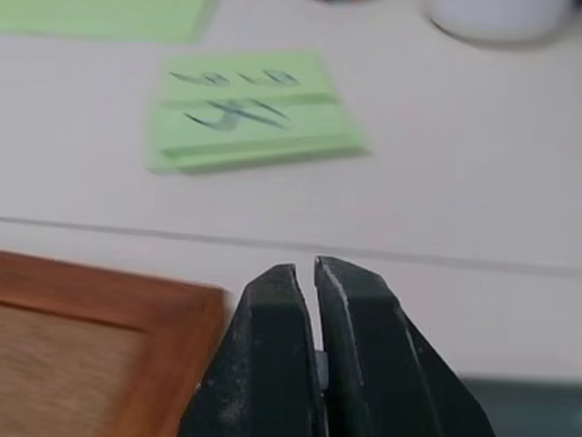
Camera-to-pixel <46, 306> range in centimetres? Answer in JSON.

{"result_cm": 17.0}

Camera-to-pixel <14, 209> range in centimetres? Answer in JSON.

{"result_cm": 21.3}

Camera-to-pixel <554, 370> range in centimetres? Answer in JSON.

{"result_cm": 17.6}

Camera-to-pixel <17, 411> range in centimetres? Answer in JSON.

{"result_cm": 14.6}

Camera-to-pixel <554, 27> range in centimetres? Answer in JSON.

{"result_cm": 34.4}

Camera-to-pixel <524, 43> range in centimetres? Answer in JSON.

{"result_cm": 34.4}

Would you say pixel <501, 14> sits under 50 centimetres away from the camera? Answer in JSON.

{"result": true}

Please compute the straight-line distance between pixel <554, 370> and pixel <524, 43>. [centimetres] Answer in JSON.

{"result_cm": 22.3}

